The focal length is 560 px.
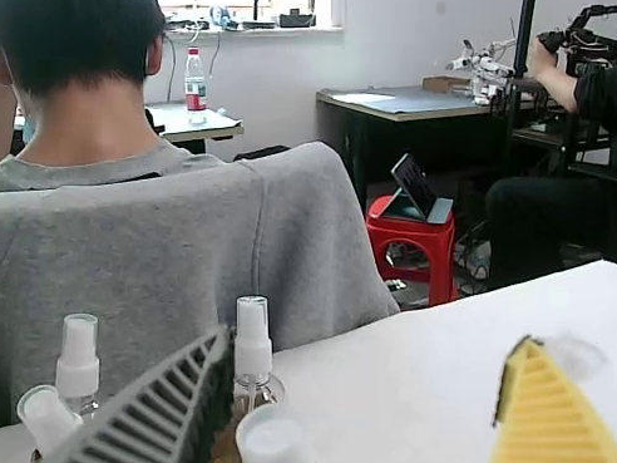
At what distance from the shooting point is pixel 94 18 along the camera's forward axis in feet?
1.808

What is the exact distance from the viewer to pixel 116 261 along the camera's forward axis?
445 mm

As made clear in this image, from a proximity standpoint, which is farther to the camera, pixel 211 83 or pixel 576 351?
pixel 211 83

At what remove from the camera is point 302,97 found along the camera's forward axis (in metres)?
2.798

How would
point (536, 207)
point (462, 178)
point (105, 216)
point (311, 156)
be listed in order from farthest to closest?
1. point (462, 178)
2. point (536, 207)
3. point (311, 156)
4. point (105, 216)

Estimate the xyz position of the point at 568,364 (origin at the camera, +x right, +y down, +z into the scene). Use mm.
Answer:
(230, 118, 519)

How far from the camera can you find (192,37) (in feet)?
8.237

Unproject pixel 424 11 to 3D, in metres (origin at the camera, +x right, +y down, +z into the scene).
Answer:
(0.598, -1.136, 2.964)

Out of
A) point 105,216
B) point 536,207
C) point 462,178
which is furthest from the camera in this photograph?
point 462,178

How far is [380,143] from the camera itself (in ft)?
8.327

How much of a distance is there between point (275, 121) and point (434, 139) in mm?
773

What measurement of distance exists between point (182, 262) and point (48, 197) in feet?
0.382

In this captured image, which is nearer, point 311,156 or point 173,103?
point 311,156

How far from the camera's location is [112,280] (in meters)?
0.448

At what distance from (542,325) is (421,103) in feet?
6.390

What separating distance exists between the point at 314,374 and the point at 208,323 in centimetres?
10.5

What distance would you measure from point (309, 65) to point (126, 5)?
89.89 inches

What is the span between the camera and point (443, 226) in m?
1.675

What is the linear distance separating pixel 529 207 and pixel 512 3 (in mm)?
1979

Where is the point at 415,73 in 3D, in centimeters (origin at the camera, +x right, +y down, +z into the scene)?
(56.6, -83.7, 302.7)

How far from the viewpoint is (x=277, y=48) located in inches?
105.56

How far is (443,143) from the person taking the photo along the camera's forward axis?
2511mm

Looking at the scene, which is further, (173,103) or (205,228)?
(173,103)
